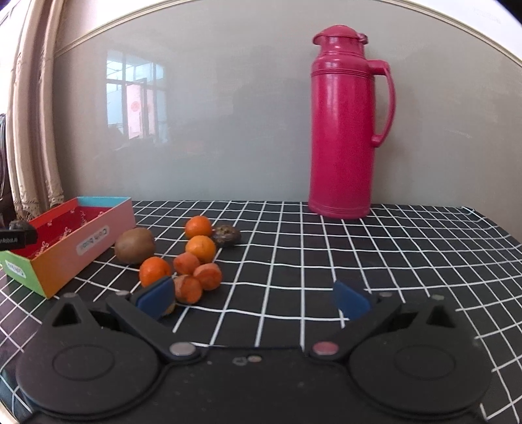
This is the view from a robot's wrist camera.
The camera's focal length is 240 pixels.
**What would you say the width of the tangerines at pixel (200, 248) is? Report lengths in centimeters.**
3.8cm

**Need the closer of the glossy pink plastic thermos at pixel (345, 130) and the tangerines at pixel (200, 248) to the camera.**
The tangerines

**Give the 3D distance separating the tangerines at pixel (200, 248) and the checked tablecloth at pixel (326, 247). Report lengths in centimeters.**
18.4cm

